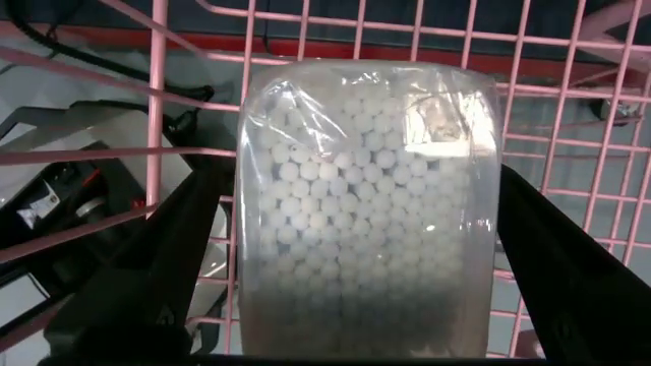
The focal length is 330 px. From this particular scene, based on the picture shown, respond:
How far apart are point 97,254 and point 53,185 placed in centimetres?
18.0

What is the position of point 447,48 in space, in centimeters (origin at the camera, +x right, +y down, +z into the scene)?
(22.9, -25.3, 62.6)

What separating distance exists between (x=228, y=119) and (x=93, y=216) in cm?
35.5

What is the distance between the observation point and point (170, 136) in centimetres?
60.0

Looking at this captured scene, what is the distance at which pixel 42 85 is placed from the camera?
2.723ft

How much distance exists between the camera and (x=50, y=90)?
32.64 inches

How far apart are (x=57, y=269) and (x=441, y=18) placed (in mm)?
786

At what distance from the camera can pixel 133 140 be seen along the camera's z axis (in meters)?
0.587

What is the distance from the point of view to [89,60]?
0.756 meters

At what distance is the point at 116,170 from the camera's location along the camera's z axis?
23.77 inches

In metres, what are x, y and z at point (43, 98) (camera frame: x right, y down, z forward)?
(-0.716, -0.213, 0.835)

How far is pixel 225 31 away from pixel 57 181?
0.444 m

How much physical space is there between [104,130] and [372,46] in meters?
0.511

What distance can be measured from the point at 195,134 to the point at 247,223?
742 millimetres

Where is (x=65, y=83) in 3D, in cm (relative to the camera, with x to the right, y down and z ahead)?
(-65.0, -24.6, 82.3)

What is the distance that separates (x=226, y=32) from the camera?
674mm

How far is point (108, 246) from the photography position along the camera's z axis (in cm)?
62.3

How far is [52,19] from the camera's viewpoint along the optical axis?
2.348ft
